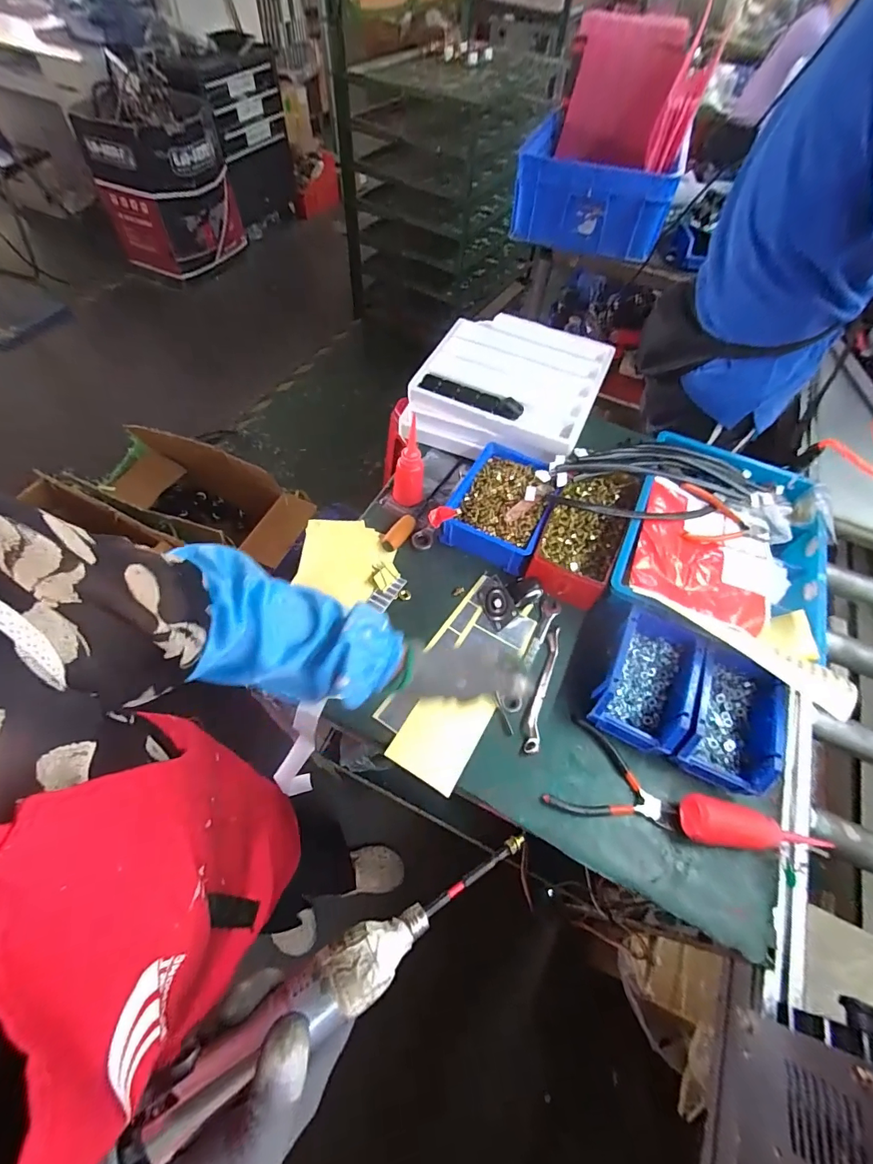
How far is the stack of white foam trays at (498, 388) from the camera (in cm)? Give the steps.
Edges: (406, 388), (599, 388)
Actual span parallel to the image plane ≈ 36.6 cm
Span in the image = 599 - 406 = 193 px
Focal length ≈ 450 px
Depth = focal length × actual span / span in the image = 450 × 36.6 / 193 = 85.3 cm
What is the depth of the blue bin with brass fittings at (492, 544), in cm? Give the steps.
Edges: (526, 455), (478, 558)
Actual span parallel to the image plane ≈ 18.5 cm
Span in the image = √((526 - 478)² + (558 - 455)²) = 114 px
Depth = focal length × actual span / span in the image = 450 × 18.5 / 114 = 73.0 cm
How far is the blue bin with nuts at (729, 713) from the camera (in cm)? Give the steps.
Edges: (749, 660), (711, 784)
Actual span parallel to the image plane ≈ 16.3 cm
Span in the image = √((749 - 711)² + (784 - 660)²) = 130 px
Depth = focal length × actual span / span in the image = 450 × 16.3 / 130 = 56.4 cm
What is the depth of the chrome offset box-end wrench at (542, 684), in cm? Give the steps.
Edges: (552, 627), (527, 756)
Actual span parallel to the image plane ≈ 17.7 cm
Span in the image = √((552 - 527)² + (756 - 627)²) = 131 px
Depth = focal length × actual span / span in the image = 450 × 17.7 / 131 = 60.8 cm
